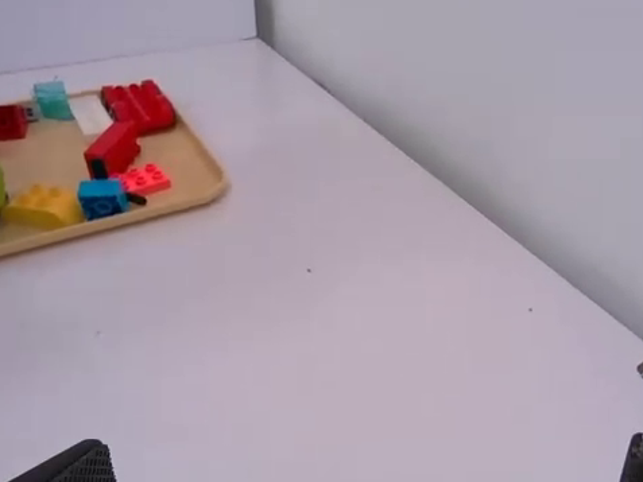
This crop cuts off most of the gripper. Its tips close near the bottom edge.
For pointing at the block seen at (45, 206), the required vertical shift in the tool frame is down.
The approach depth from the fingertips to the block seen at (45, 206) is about 13.2 inches.
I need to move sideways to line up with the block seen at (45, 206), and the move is 10.3 inches left.
